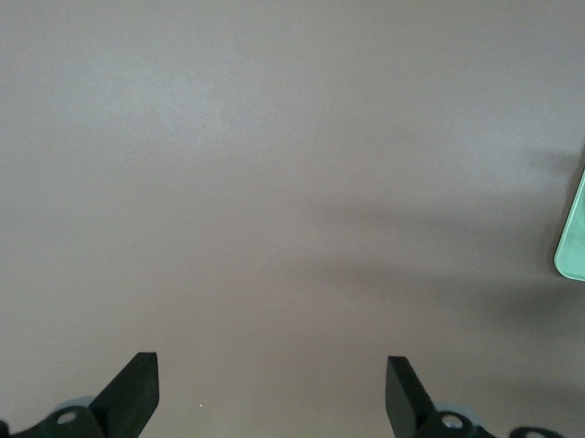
What's the range from the camera to point 64,73?
It's 58.7 cm away.
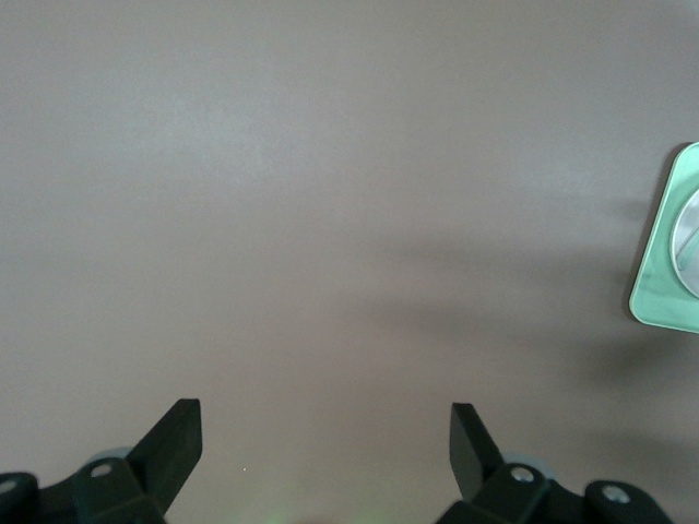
What's the range from the camera to the bare table at 328,218?
It's 60.5 cm away.
